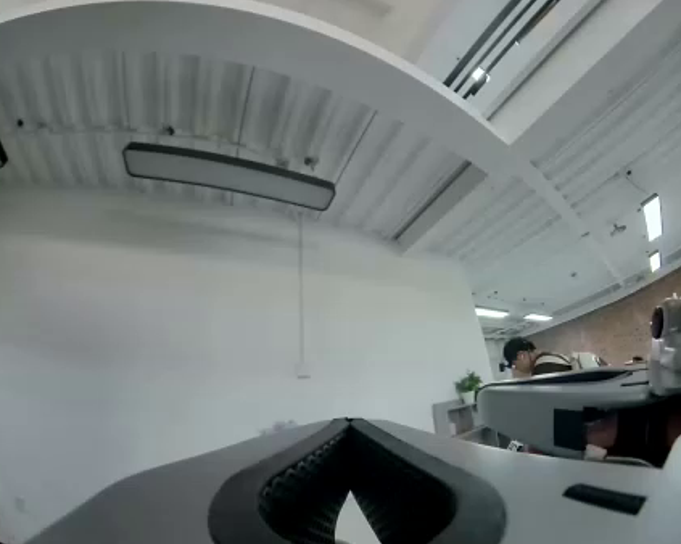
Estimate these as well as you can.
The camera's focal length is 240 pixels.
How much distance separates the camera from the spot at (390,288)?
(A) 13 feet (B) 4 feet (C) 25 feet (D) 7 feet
D
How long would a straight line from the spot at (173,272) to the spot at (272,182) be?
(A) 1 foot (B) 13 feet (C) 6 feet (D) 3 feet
D
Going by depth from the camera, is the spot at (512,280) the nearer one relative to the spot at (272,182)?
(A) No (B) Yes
A
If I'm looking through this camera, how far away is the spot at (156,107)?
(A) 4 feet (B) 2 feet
A
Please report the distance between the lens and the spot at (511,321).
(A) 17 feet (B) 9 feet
A
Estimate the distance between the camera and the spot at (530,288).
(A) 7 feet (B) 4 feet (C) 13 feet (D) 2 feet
C
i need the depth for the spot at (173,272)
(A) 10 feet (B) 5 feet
B
